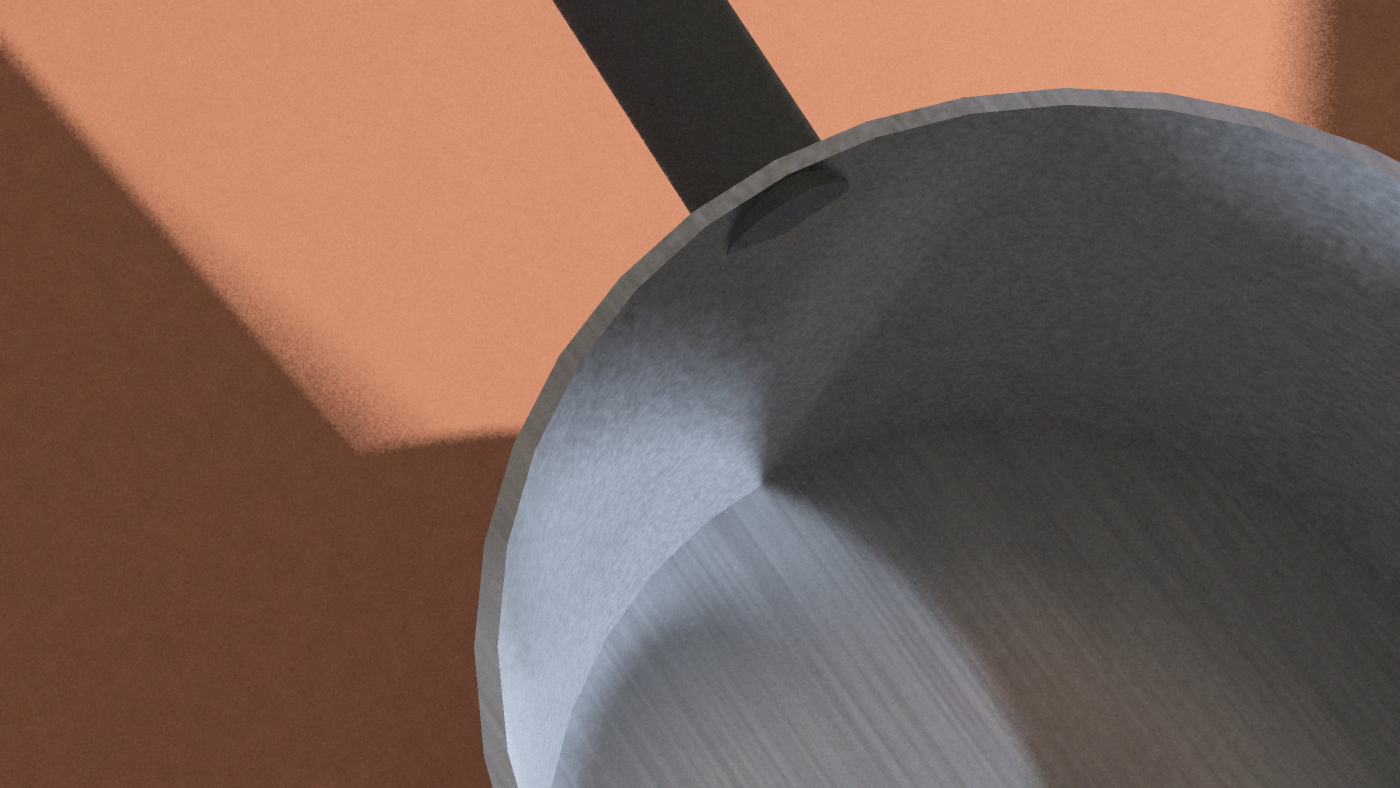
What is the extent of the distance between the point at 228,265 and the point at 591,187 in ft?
0.22

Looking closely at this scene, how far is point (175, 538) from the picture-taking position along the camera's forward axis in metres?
0.43

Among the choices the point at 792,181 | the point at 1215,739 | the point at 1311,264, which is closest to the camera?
the point at 792,181

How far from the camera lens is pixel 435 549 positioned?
16.93 inches

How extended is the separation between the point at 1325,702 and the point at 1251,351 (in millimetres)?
61

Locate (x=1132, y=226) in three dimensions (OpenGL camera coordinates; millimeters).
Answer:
(67, 26, -387)

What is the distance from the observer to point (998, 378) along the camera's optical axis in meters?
0.43

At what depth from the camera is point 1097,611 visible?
422 millimetres

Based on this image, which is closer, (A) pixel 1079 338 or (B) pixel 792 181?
(B) pixel 792 181

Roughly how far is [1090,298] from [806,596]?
0.228 ft

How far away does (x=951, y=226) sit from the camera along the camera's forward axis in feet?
1.26

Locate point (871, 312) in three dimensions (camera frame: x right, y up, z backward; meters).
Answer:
(0.027, 0.013, -0.400)

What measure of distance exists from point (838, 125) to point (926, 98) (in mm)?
18

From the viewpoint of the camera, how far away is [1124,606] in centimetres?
42.3

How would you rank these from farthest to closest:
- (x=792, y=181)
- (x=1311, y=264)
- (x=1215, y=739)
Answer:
(x=1215, y=739)
(x=1311, y=264)
(x=792, y=181)

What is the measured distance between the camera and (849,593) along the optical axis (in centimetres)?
42.3

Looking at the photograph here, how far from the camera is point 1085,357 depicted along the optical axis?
0.42 meters

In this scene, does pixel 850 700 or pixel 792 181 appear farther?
pixel 850 700

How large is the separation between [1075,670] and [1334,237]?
0.09 metres

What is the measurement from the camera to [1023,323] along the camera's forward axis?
1.352 feet

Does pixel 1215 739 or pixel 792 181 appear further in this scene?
pixel 1215 739

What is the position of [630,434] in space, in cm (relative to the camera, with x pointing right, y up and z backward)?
(-1.0, -0.6, -37.5)
